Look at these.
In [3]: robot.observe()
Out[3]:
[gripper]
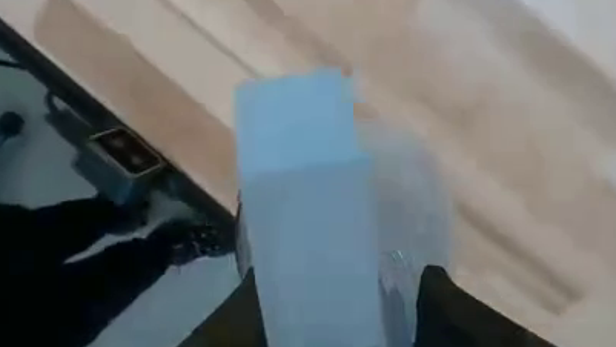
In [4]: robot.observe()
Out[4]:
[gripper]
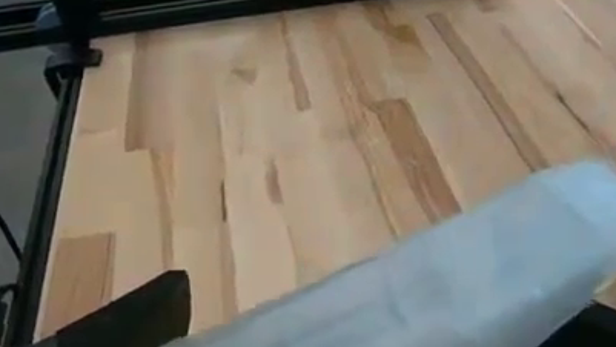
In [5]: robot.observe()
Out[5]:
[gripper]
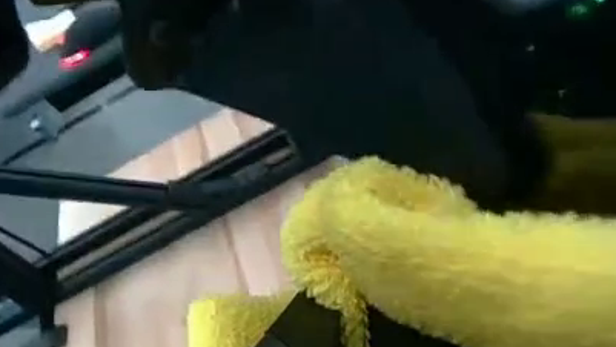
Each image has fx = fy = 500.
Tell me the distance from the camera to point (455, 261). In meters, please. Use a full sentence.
Relative to the camera, point (455, 261) sits at a depth of 0.073 meters.
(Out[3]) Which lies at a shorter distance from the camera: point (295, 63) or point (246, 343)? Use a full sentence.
Comparing point (295, 63) with point (246, 343), the nearer to the camera is point (246, 343).
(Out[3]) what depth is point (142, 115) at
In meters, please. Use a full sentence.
Point (142, 115) is at a depth of 0.379 meters.
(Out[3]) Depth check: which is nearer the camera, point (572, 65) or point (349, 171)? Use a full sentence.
In the comparison between point (572, 65) and point (349, 171), the closer to the camera is point (349, 171).
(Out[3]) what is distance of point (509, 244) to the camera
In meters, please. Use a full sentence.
The depth at point (509, 244) is 0.329 meters.
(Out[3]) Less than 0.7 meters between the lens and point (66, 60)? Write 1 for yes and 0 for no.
1
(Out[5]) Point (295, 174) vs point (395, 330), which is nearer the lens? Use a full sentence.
From the camera's viewpoint, the closer of point (295, 174) and point (395, 330) is point (395, 330).
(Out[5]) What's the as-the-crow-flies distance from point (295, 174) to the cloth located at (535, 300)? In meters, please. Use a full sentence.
The Euclidean distance from point (295, 174) to the cloth located at (535, 300) measures 0.468 meters.
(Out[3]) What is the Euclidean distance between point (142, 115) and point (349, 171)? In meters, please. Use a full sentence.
Between point (142, 115) and point (349, 171), the distance is 0.322 meters.
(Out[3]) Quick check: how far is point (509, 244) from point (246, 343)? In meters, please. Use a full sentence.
The distance from point (509, 244) to point (246, 343) is 0.298 meters.
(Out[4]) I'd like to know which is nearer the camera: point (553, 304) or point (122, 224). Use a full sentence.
Of point (553, 304) and point (122, 224), the lower depth value goes to point (553, 304).
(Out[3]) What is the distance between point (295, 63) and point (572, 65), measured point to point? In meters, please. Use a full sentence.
Point (295, 63) and point (572, 65) are 0.169 meters apart.
